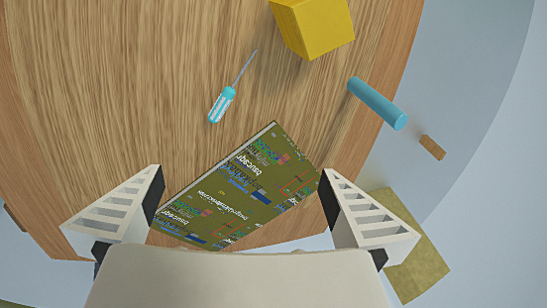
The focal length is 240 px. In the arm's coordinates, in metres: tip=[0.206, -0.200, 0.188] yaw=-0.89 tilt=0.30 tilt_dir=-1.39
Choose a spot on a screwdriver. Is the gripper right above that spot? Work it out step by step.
Screwdriver: pixel (226, 96)
Spot straight below the gripper: (207, 76)
Offset right in the image ~ 0.016 m
Offset up in the image ~ -0.018 m
Image right, in the arm's axes = (cos(yaw), sin(yaw)) = (cos(-0.89), sin(-0.89)) = (0.629, -0.777)
Image up, in the arm's axes = (-sin(yaw), cos(yaw)) = (0.777, 0.629)
Move = offset right * image right + offset up * image up = 0.016 * (0.629, -0.777) + (-0.018) * (0.777, 0.629) = (-0.004, -0.024) m
Target = tip + move = (0.206, -0.200) + (-0.004, -0.024) = (0.202, -0.224) m
Length of the move = sqrt((-0.004)**2 + (-0.024)**2) = 0.024 m
Lined up (within 0.02 m)? 0.024 >= 0.02, so no
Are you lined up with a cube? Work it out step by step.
Cube: pixel (313, 19)
Spot straight below the gripper: (207, 76)
Offset right in the image ~ 0.076 m
Offset up in the image ~ 0.063 m
Image right, in the arm's axes = (cos(yaw), sin(yaw)) = (cos(-0.89), sin(-0.89)) = (0.629, -0.777)
Image up, in the arm's axes = (-sin(yaw), cos(yaw)) = (0.777, 0.629)
Move = offset right * image right + offset up * image up = 0.076 * (0.629, -0.777) + 0.063 * (0.777, 0.629) = (0.097, -0.019) m
Target = tip + move = (0.206, -0.200) + (0.097, -0.019) = (0.303, -0.219) m
Length of the move = sqrt(0.097**2 + (-0.019)**2) = 0.099 m
Lined up (within 0.02 m)? 0.099 >= 0.02, so no
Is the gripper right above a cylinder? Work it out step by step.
Cylinder: pixel (378, 103)
Spot straight below the gripper: (207, 76)
Offset right in the image ~ 0.165 m
Offset up in the image ~ -0.014 m
Image right, in the arm's axes = (cos(yaw), sin(yaw)) = (cos(-0.89), sin(-0.89)) = (0.629, -0.777)
Image up, in the arm's axes = (-sin(yaw), cos(yaw)) = (0.777, 0.629)
Move = offset right * image right + offset up * image up = 0.165 * (0.629, -0.777) + (-0.014) * (0.777, 0.629) = (0.093, -0.137) m
Target = tip + move = (0.206, -0.200) + (0.093, -0.137) = (0.299, -0.337) m
Length of the move = sqrt(0.093**2 + (-0.137)**2) = 0.166 m
Lined up (within 0.02 m)? 0.166 >= 0.02, so no
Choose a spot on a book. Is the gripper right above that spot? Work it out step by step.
Book: pixel (240, 192)
Spot straight below the gripper: (207, 76)
Offset right in the image ~ 0.034 m
Offset up in the image ~ -0.165 m
Image right, in the arm's axes = (cos(yaw), sin(yaw)) = (cos(-0.89), sin(-0.89)) = (0.629, -0.777)
Image up, in the arm's axes = (-sin(yaw), cos(yaw)) = (0.777, 0.629)
Move = offset right * image right + offset up * image up = 0.034 * (0.629, -0.777) + (-0.165) * (0.777, 0.629) = (-0.107, -0.130) m
Target = tip + move = (0.206, -0.200) + (-0.107, -0.130) = (0.099, -0.330) m
Length of the move = sqrt((-0.107)**2 + (-0.130)**2) = 0.168 m
Lined up (within 0.02 m)? 0.168 >= 0.02, so no
